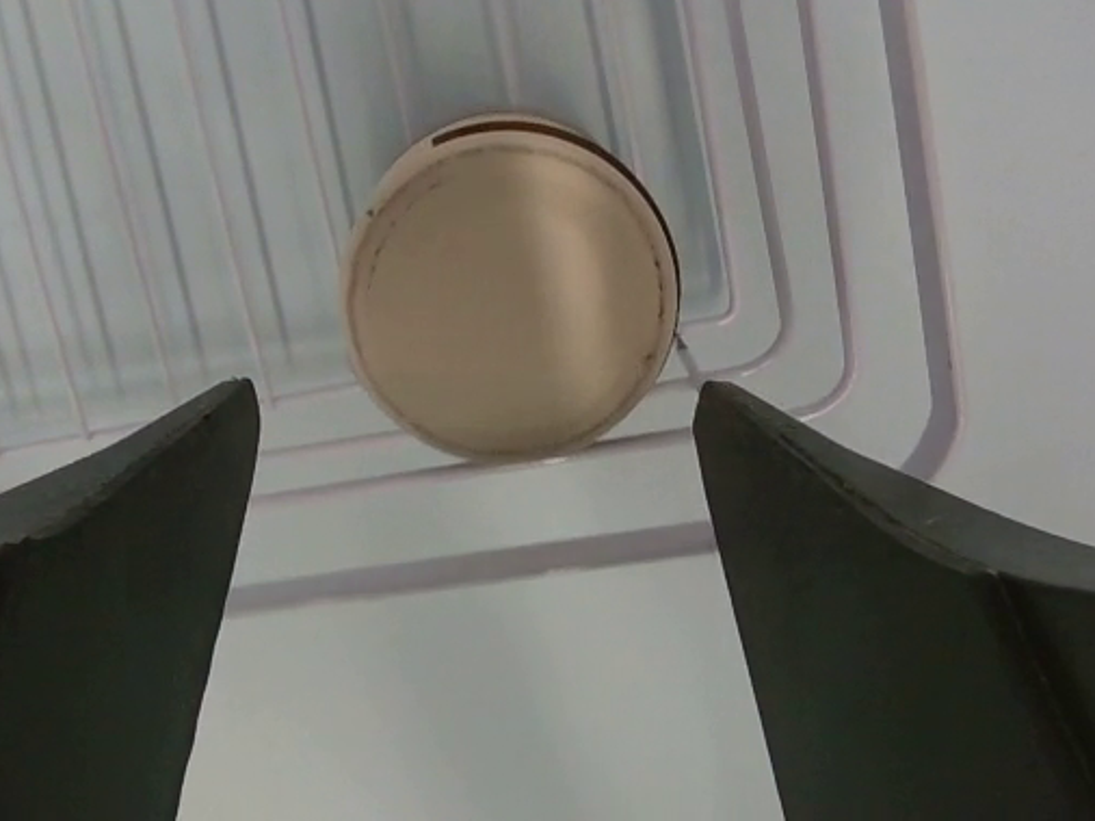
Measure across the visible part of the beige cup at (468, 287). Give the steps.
Actual size ≈ 6.3 cm
Edges: (345, 287), (680, 287)
Size in pixels = 680 - 345 = 335 px
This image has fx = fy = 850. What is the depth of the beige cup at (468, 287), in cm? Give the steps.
Distance = focal length × actual size / size in pixels = 850 × 6.3 / 335 = 16.0 cm
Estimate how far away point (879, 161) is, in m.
0.24
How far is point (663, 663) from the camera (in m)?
0.27
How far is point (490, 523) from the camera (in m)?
0.27
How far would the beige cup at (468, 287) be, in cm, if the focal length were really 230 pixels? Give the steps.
Distance = focal length × actual size / size in pixels = 230 × 6.3 / 335 = 4.3 cm
